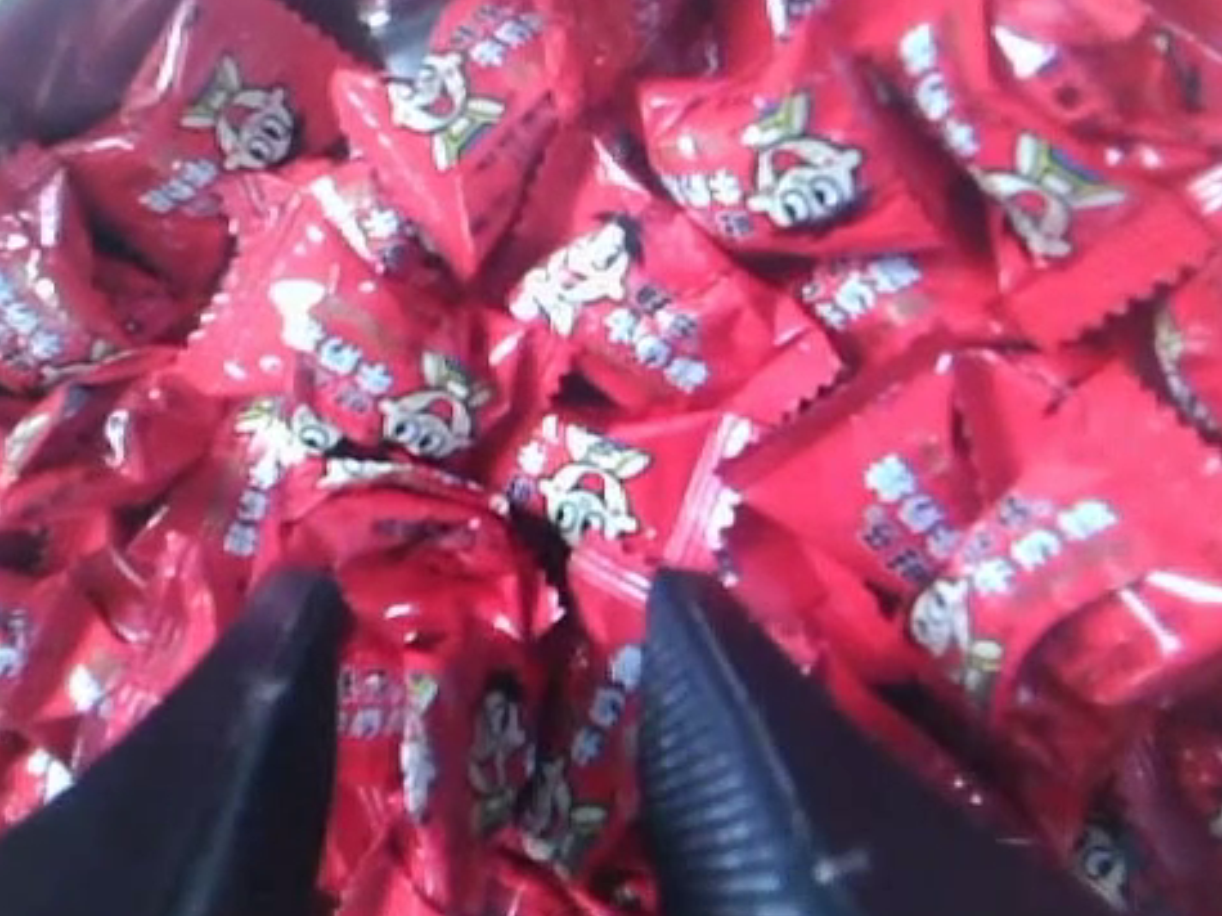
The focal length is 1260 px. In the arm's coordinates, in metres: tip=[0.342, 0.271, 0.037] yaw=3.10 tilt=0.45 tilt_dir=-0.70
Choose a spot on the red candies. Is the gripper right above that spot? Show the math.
Red candies: pixel (454, 387)
Going straight down, the gripper lands at: (567, 585)
Gap right in the image ~ -0.014 m
Gap up in the image ~ 0.022 m
Image right, in the arm's axes = (cos(yaw), sin(yaw)) = (cos(3.10), sin(3.10)) = (-0.999, 0.042)
Image up, in the arm's axes = (-sin(yaw), cos(yaw)) = (-0.042, -0.999)
Move = gap right * image right + gap up * image up = -0.014 * (-0.999, 0.042) + 0.022 * (-0.042, -0.999) = (0.013, -0.023) m
Goal = tip + move = (0.342, 0.271) + (0.013, -0.023) = (0.355, 0.248) m
Length of the move = sqrt(0.013**2 + (-0.023)**2) = 0.026 m
Lined up (within 0.02 m)? 0.026 >= 0.02, so no
